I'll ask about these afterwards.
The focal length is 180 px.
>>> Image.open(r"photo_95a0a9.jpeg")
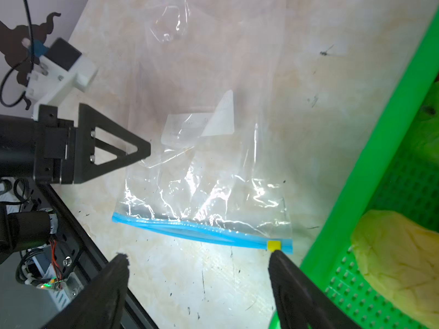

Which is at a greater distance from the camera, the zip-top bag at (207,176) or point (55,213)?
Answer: point (55,213)
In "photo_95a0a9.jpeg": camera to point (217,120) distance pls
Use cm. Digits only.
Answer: 27.3
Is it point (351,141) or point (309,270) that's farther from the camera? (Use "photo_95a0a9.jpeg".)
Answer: point (351,141)
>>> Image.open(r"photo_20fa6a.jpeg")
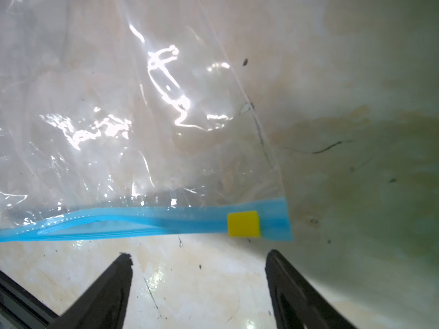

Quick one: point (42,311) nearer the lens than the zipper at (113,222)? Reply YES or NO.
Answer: NO
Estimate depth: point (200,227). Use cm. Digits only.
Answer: 11.8
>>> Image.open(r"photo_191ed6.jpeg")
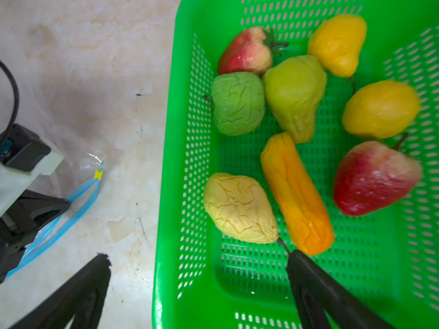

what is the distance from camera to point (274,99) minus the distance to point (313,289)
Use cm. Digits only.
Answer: 12.2
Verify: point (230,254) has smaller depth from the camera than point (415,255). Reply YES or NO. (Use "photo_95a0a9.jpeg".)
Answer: NO
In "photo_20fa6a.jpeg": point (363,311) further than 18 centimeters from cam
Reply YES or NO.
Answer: NO
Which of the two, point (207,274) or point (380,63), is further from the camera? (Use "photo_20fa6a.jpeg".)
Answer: point (207,274)
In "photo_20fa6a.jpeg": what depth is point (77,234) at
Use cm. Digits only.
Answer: 14.5
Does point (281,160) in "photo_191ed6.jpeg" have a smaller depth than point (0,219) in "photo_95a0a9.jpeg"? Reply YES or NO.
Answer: YES
